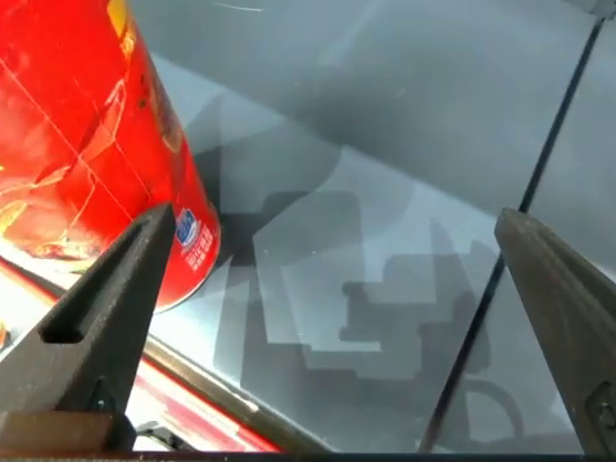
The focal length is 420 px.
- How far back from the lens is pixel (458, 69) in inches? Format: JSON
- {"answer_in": 9.5}
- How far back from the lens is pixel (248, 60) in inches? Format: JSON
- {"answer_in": 9.4}
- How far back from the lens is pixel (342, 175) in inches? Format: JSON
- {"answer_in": 8.4}
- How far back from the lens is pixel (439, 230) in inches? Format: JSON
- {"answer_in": 7.9}
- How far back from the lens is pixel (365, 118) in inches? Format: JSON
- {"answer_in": 8.9}
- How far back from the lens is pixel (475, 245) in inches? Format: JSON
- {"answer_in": 7.8}
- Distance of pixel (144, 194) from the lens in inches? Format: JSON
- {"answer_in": 4.6}
